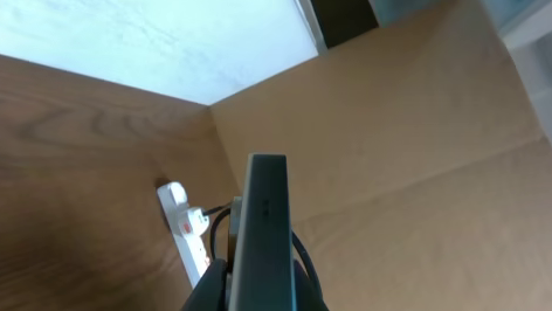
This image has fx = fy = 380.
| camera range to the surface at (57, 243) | 44.2 centimetres |
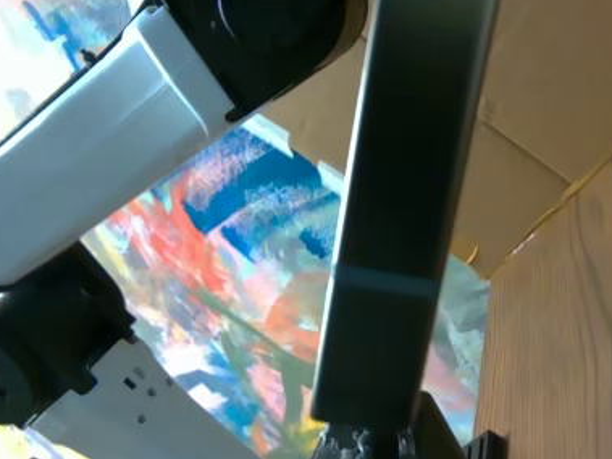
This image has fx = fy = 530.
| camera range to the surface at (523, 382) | 54.4 centimetres |
